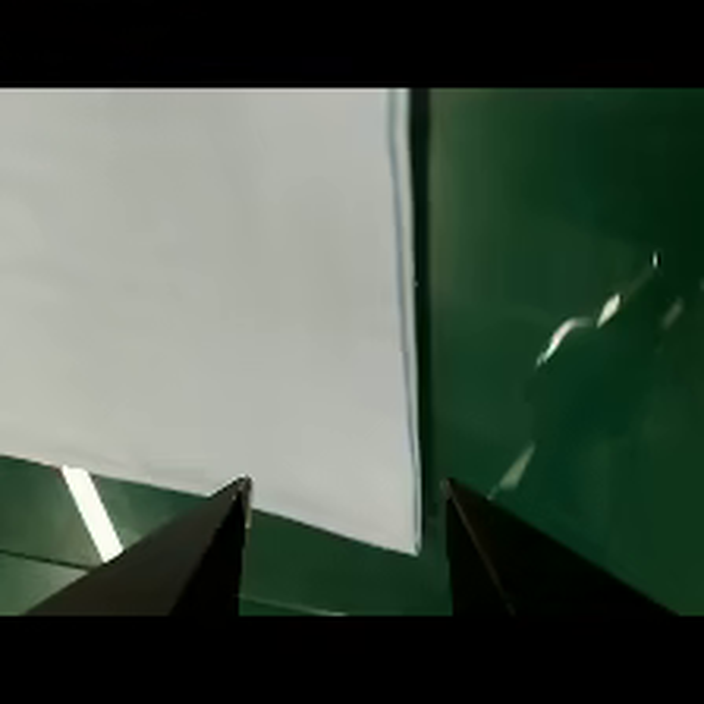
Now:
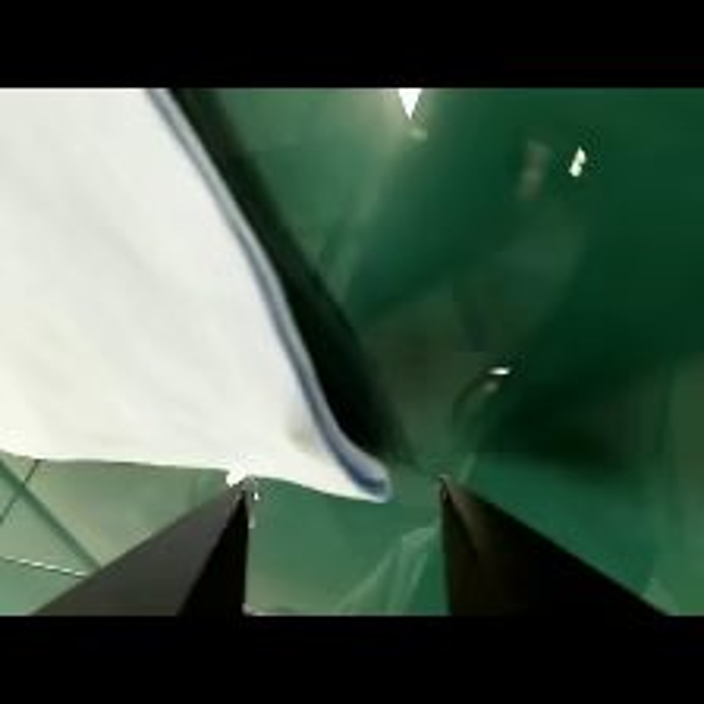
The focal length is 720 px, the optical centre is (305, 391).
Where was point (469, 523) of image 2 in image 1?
on the gripper
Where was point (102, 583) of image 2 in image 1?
on the gripper
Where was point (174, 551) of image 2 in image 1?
on the gripper
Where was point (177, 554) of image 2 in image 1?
on the gripper
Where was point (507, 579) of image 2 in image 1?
on the gripper
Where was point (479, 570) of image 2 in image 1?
on the gripper
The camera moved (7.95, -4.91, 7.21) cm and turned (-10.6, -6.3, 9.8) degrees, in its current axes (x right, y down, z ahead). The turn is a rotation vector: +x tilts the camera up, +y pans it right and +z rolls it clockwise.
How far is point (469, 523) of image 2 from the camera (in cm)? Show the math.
Same point in image 1: it moves with the camera, so can't triangulate
Depth ≈ 14.7 cm
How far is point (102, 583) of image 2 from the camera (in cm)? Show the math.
Same point in image 1: it moves with the camera, so can't triangulate
Depth ≈ 11.1 cm
